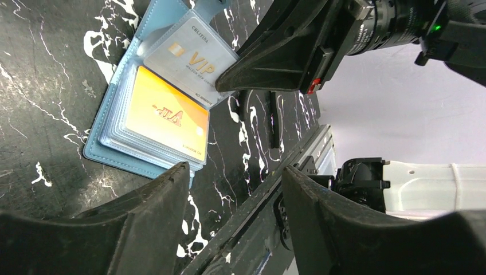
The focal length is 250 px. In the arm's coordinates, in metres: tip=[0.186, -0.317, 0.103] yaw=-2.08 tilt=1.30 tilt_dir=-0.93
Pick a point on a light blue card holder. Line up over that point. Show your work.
Light blue card holder: at (138, 165)
Going straight down, the gripper lands at: (141, 174)
Gap right in the picture ≈ -0.003 m
Gap up in the picture ≈ 0.006 m
Picture right, in the arm's axes = (cos(yaw), sin(yaw)) = (cos(-2.08), sin(-2.08)) = (-0.487, -0.873)
Picture up, in the arm's axes = (-sin(yaw), cos(yaw)) = (0.873, -0.487)
Move = gap right × picture right + gap up × picture up = -0.003 × (-0.487, -0.873) + 0.006 × (0.873, -0.487) = (0.007, 0.000) m
New position = tip + move = (0.186, -0.317) + (0.007, 0.000) = (0.193, -0.317) m
Distance to move = √(0.007² + 0.000²) = 0.007 m
Lined up before the move (within 0.02 m)? 0.007 < 0.02, so yes
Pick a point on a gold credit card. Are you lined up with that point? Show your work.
Gold credit card: at (167, 118)
Going straight down, the gripper lands at: (141, 174)
Gap right in the picture ≈ 0.009 m
Gap up in the picture ≈ 0.046 m
Picture right, in the arm's axes = (cos(yaw), sin(yaw)) = (cos(-2.08), sin(-2.08)) = (-0.487, -0.873)
Picture up, in the arm's axes = (-sin(yaw), cos(yaw)) = (0.873, -0.487)
Move = gap right × picture right + gap up × picture up = 0.009 × (-0.487, -0.873) + 0.046 × (0.873, -0.487) = (0.036, -0.030) m
New position = tip + move = (0.186, -0.317) + (0.036, -0.030) = (0.222, -0.347) m
Distance to move = √(0.036² + (-0.030)²) = 0.047 m
Lined up (within 0.02 m)? 0.047 ≥ 0.02, so no
